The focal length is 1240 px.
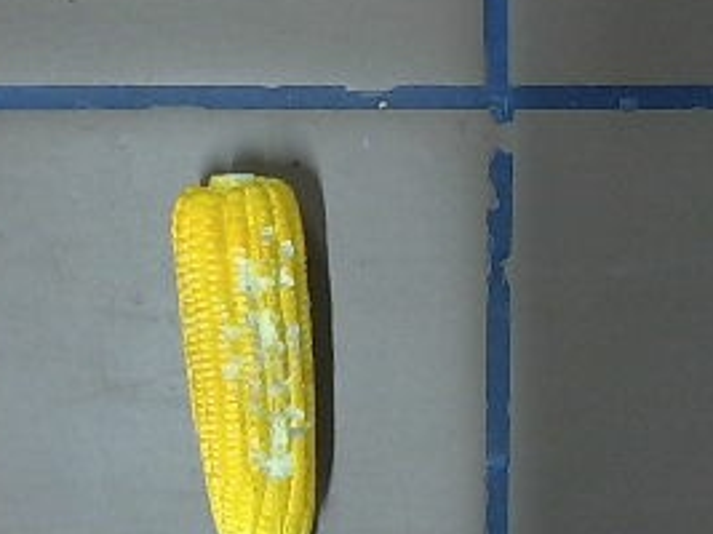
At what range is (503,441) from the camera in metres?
0.531

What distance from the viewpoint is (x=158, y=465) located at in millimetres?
543

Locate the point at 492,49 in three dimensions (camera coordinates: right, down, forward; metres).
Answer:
(0.055, -0.088, 0.495)

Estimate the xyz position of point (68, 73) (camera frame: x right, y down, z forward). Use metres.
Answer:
(-0.118, -0.079, 0.507)

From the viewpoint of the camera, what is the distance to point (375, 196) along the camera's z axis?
51.1cm

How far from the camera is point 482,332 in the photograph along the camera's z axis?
52.1 cm

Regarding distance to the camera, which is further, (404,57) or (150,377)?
(150,377)

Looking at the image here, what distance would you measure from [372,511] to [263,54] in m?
0.200

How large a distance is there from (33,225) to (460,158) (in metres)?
0.180

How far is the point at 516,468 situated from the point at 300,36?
0.670 feet

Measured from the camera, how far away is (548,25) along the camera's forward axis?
1.611 ft

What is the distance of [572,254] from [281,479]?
0.488ft

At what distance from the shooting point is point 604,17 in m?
0.489

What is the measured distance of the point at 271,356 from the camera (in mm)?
480

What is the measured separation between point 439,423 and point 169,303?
12.5 cm

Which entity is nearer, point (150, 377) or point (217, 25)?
point (217, 25)

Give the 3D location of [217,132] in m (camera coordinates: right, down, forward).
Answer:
(-0.057, -0.056, 0.509)

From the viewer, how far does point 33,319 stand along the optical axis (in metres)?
0.531

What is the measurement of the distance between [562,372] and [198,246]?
0.162m

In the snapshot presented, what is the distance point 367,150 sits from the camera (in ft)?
1.663
